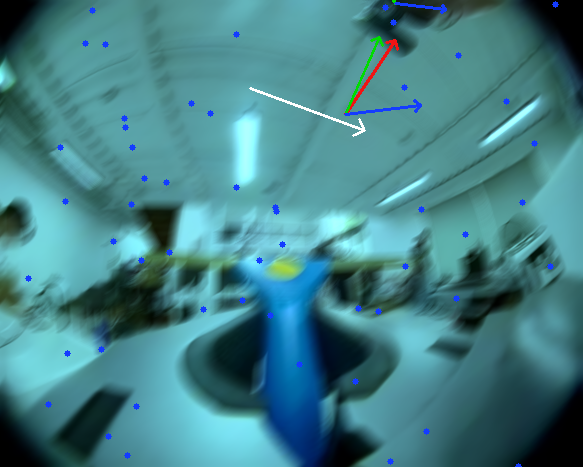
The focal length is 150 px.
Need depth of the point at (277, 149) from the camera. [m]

2.23 metres.

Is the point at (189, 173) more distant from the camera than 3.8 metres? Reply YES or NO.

NO.

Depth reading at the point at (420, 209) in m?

3.63 metres.

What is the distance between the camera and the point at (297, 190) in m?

3.52 metres.

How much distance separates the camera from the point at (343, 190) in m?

3.59 metres.

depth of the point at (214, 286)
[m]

2.84 metres.

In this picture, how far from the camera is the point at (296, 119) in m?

1.69 metres.

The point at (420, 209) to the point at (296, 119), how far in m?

4.37 metres.

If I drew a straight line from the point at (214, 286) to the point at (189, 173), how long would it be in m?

2.38 metres.

